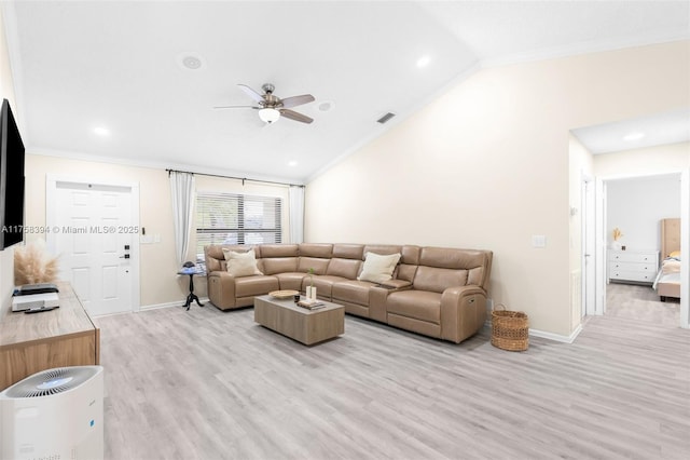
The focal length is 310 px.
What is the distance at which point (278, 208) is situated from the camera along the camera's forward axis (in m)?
6.65

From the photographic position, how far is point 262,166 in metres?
5.83

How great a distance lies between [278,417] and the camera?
6.78ft

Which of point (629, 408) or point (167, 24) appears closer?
point (629, 408)

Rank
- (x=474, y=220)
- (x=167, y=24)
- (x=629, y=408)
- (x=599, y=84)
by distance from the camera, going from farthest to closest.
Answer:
1. (x=474, y=220)
2. (x=599, y=84)
3. (x=167, y=24)
4. (x=629, y=408)

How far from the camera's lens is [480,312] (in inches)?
142

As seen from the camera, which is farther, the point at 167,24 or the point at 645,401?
the point at 167,24

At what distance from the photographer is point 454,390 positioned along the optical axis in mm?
2398

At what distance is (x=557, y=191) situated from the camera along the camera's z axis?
3.41 metres

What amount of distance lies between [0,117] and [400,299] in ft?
11.6

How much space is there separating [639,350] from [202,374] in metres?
4.21

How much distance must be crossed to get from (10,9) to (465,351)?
468cm

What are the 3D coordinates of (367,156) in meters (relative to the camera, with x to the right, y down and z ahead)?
(0.39, -1.29, 5.48)

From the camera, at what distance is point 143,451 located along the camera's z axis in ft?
5.74

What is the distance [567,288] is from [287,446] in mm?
3183

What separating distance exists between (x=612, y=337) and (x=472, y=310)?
1626 mm

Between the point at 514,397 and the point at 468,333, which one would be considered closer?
the point at 514,397

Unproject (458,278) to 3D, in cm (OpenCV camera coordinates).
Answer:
(141, 59, 387)

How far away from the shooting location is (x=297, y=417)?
2064 mm

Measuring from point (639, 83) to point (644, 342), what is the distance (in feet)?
8.66

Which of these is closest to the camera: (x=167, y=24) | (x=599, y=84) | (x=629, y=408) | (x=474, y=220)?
(x=629, y=408)

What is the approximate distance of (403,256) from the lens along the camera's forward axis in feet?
15.1

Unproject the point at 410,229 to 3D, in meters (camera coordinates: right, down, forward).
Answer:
(1.01, -0.01, 4.83)
